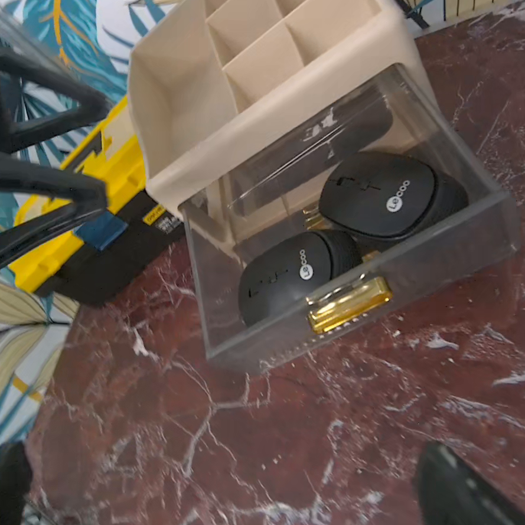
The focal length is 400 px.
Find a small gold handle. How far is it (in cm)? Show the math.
Position in the image: (371, 293)
Opposite edges: (310, 325), (388, 285)
Size in the image = sqrt((388 - 310)**2 + (325 - 285)**2) = 88 px
True size ~ 4.8 cm
Depth = focal length * true size / size in the image = 400 * 4.8 / 88 = 21.8 cm
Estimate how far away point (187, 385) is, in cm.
53.7
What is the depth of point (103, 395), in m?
0.638
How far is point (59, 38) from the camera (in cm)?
80.4
